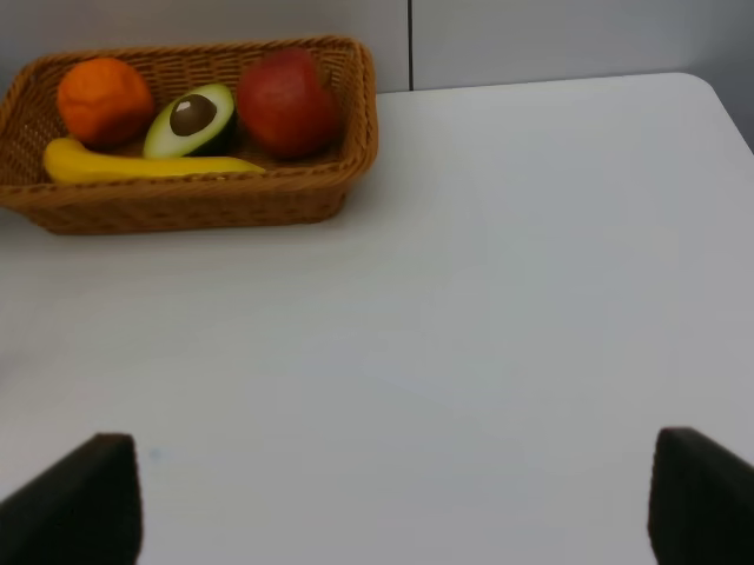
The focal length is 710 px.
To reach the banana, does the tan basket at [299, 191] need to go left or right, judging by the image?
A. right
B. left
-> B
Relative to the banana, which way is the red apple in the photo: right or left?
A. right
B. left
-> A
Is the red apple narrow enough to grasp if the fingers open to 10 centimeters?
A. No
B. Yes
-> B
